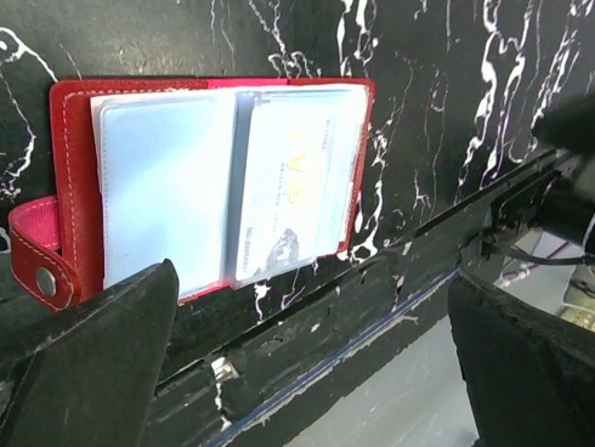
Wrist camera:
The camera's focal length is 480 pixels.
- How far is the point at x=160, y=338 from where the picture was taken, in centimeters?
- 13.5 cm
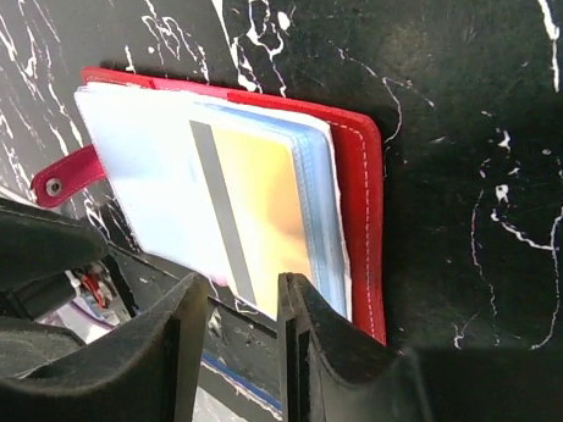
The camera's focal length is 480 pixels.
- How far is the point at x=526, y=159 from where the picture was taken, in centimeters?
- 10.7 cm
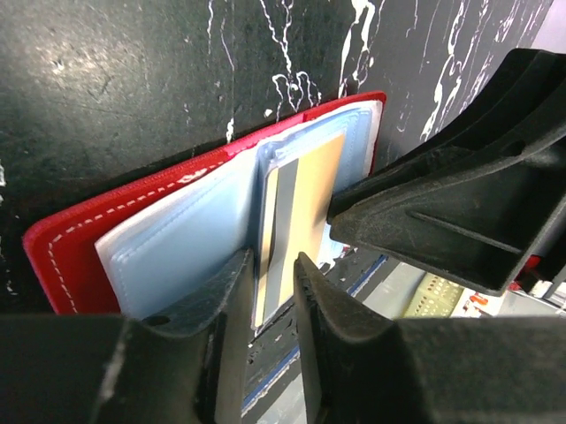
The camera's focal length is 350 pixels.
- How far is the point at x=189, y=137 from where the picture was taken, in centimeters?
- 10.1 cm
